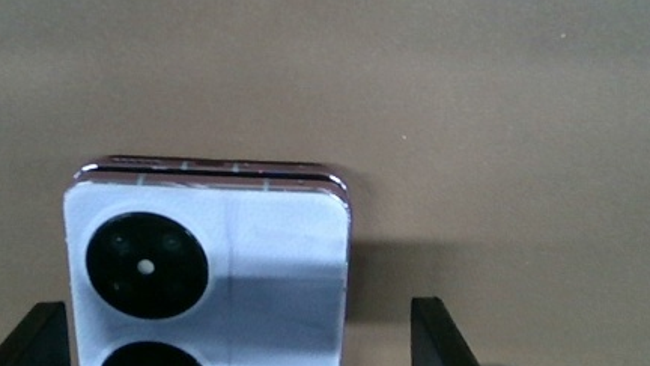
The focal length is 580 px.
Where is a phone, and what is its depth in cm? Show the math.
Pixel: (209, 264)
Edge pixels: (73, 294), (343, 307)
Apparent span = sqrt((343 - 73)^2 + (307 - 294)^2) = 270 px
Actual span: about 6.7 cm
Distance = focal length * actual span / apparent span = 580 * 6.7 / 270 = 14.4 cm
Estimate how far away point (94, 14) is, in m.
0.14
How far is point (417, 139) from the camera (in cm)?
15.2
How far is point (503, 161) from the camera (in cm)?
15.3
